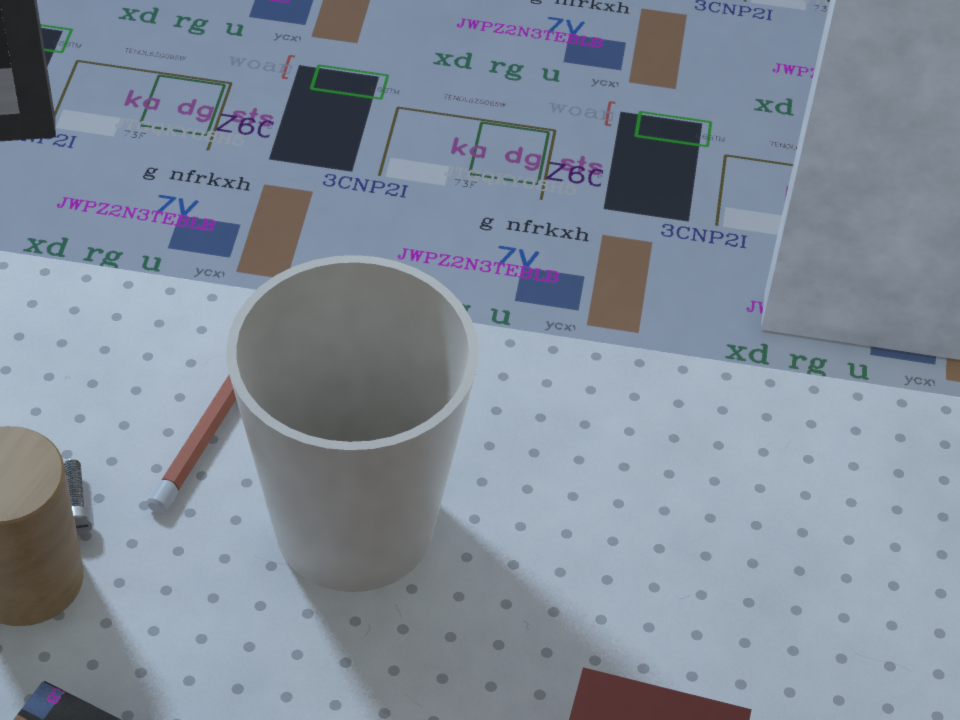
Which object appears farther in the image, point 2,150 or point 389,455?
point 2,150

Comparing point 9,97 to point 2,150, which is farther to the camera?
point 2,150

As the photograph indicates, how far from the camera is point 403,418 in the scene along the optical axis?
0.692 meters

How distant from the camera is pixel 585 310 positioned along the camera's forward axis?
6.545ft

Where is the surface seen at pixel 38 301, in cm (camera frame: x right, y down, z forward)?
(-15.9, -2.1, 75.8)

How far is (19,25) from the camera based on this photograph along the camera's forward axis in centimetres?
57.2

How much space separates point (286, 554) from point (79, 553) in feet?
0.218

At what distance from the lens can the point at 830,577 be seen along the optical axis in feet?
2.285

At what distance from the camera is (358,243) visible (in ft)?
6.682

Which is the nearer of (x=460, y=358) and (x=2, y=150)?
(x=460, y=358)

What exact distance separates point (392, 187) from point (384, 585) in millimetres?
1422

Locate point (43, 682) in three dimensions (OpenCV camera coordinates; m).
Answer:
(-0.133, 0.098, 0.638)

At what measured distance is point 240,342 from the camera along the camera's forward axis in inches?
24.96

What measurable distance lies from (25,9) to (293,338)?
14.5cm

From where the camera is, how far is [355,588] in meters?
0.683

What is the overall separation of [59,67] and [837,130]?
84.7cm

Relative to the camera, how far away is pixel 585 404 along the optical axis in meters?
0.738

